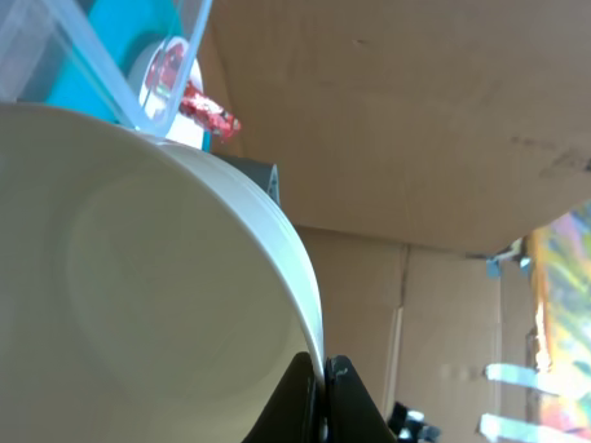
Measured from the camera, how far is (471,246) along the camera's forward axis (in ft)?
3.858

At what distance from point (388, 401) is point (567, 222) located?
93.1 cm

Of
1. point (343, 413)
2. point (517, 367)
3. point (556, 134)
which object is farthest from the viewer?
point (517, 367)

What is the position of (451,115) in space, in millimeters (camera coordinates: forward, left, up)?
(687, -262, 177)

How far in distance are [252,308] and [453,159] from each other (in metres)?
0.754

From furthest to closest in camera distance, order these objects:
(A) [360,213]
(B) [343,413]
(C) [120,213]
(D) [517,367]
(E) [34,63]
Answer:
(D) [517,367] → (A) [360,213] → (E) [34,63] → (C) [120,213] → (B) [343,413]

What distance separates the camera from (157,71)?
401 mm

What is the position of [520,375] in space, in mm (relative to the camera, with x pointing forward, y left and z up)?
(1249, -699, -478)

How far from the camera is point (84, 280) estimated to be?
0.138 metres

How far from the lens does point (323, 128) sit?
78.5 cm

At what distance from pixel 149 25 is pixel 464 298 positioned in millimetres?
1242

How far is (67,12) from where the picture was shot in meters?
0.148

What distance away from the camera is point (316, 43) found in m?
0.600

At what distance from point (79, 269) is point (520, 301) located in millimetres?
1477

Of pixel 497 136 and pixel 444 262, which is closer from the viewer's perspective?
pixel 497 136

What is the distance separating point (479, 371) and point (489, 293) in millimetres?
255

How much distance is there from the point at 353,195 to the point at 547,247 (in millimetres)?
871

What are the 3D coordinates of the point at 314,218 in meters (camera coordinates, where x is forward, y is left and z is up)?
(1.172, -0.056, 0.007)

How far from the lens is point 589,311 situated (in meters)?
1.343

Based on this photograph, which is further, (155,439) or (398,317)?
(398,317)

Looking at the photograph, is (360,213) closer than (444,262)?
Yes

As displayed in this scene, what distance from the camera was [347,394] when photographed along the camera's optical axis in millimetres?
71

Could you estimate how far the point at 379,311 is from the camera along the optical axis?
1.300 metres
